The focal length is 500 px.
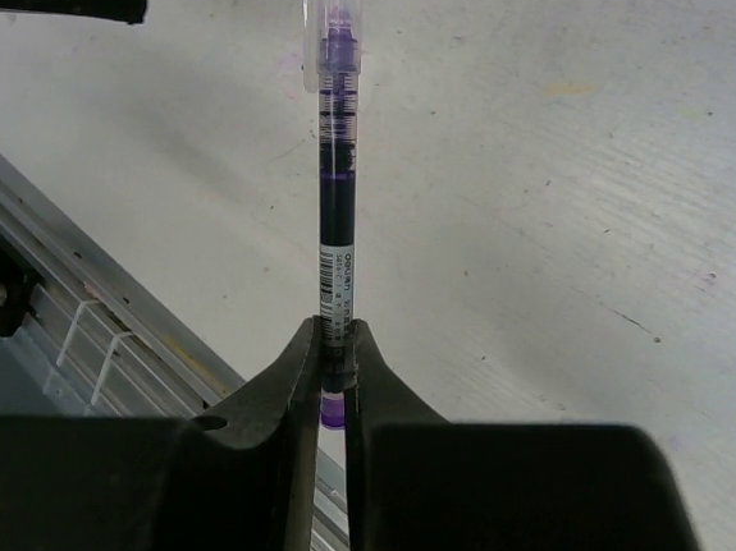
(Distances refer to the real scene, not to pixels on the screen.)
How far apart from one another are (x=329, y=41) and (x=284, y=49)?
20.8 centimetres

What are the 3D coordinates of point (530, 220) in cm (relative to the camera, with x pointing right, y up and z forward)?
(7.9, 2.7, 24.3)

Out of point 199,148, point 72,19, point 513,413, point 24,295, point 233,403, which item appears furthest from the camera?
point 24,295

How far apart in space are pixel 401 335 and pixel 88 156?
11.51 inches

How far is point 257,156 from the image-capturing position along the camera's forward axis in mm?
315

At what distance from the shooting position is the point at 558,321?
238mm

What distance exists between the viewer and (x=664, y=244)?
0.718 feet

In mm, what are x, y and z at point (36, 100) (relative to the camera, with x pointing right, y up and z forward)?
(-283, 150, 418)

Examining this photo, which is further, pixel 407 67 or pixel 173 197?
pixel 173 197

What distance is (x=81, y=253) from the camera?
407 mm

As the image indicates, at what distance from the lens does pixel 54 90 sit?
0.407m

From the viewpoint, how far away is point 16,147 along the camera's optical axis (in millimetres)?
431

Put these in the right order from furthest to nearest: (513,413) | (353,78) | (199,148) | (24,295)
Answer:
(24,295) > (199,148) > (513,413) > (353,78)

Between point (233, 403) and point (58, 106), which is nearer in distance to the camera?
point (233, 403)

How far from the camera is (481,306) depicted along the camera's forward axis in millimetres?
254

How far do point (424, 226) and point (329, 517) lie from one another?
21.6 cm

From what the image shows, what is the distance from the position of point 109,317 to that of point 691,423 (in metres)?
0.385

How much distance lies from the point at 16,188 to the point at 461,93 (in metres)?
0.412

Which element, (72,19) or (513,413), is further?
(72,19)

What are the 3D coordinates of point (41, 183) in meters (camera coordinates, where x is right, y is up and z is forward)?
(-0.276, 0.078, 0.414)

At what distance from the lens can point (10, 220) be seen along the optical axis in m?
0.447

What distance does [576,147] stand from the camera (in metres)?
0.234

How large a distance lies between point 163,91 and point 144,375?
0.678 feet
